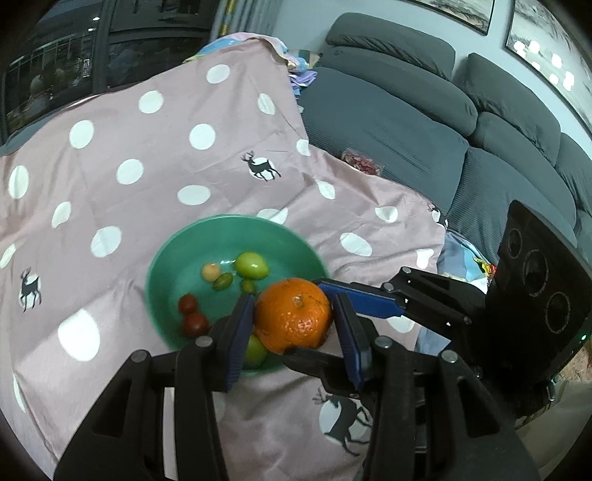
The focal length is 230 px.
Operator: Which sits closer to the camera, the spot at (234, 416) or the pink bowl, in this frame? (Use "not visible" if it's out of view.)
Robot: not visible
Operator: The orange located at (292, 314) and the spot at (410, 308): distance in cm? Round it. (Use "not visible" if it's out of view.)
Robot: 8 cm.
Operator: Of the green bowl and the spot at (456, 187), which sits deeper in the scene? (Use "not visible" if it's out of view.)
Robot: The spot at (456, 187).
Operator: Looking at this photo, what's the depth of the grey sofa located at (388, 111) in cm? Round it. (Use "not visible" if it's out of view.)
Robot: 63 cm.
